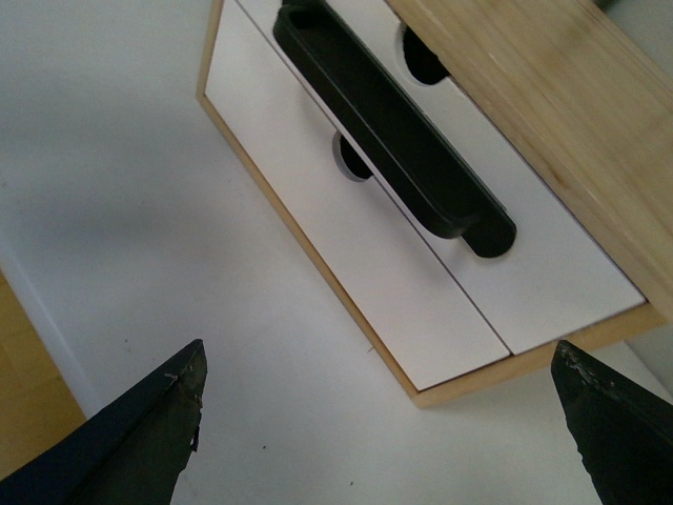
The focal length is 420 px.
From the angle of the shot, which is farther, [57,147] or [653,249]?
[57,147]

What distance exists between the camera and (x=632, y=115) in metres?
0.268

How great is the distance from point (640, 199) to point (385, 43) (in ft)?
0.507

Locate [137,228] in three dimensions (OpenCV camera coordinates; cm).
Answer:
(-15.0, -2.2, 31.2)

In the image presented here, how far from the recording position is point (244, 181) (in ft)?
1.225

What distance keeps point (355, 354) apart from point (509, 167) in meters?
0.191

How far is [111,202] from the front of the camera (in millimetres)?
314

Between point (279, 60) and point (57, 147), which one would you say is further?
point (57, 147)

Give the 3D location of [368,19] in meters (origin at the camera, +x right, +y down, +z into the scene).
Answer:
(0.018, -0.132, 0.231)

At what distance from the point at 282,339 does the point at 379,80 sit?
193 mm

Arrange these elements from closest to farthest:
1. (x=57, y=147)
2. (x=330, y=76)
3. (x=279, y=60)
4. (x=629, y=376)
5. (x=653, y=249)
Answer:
(x=653, y=249), (x=330, y=76), (x=279, y=60), (x=57, y=147), (x=629, y=376)

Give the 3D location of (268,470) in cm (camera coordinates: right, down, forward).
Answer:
(-4.4, 13.8, 27.0)

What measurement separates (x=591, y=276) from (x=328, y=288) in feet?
0.674

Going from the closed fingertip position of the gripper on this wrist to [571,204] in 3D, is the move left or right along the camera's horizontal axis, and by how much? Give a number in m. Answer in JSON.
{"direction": "right", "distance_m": 0.099}

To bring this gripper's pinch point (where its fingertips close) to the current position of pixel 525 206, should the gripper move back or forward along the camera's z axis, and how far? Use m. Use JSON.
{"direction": "forward", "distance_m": 0.105}

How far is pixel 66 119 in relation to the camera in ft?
1.093

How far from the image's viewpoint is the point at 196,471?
253mm

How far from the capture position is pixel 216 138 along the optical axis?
384mm

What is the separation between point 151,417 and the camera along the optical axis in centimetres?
7.8

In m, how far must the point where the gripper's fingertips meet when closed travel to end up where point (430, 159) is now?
0.145

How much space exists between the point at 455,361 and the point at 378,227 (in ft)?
0.340

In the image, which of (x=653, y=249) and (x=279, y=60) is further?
(x=279, y=60)

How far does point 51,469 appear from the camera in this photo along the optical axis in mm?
64

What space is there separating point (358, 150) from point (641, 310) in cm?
17.4

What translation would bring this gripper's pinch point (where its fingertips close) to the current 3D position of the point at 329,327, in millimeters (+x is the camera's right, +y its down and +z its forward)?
(-14, 34, 237)

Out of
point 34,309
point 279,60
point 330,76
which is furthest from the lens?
point 279,60

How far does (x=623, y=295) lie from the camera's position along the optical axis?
0.187 metres
